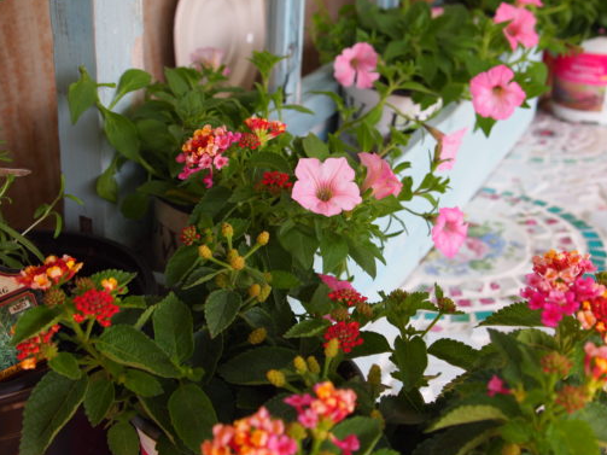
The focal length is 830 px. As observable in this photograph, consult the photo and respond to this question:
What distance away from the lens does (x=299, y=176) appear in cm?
68

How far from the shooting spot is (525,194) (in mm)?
1428

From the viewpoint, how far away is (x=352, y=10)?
131 centimetres

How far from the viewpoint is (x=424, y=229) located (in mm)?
1170

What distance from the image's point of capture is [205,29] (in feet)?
3.55

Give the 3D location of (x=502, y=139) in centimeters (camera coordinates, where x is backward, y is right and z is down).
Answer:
(-151, 36, -16)

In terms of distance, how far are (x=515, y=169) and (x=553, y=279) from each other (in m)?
1.01

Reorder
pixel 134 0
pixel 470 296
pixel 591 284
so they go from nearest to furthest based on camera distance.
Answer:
1. pixel 591 284
2. pixel 134 0
3. pixel 470 296

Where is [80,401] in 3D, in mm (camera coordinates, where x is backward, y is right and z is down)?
(-559, -148, 115)

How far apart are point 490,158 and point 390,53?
397 millimetres

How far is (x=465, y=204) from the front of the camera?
4.49 ft

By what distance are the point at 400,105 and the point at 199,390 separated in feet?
2.19

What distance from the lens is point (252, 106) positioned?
0.92 metres

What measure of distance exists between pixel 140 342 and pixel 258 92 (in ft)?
1.41

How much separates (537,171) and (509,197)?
0.13 metres

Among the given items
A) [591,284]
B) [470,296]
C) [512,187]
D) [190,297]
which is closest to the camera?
[591,284]

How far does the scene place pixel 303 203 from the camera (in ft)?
2.20

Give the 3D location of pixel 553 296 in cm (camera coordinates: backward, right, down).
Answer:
(-53, 16, 4)

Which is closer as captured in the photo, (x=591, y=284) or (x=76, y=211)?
(x=591, y=284)

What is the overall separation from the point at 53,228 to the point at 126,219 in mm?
77

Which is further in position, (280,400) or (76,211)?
(76,211)

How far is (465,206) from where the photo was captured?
53.7 inches
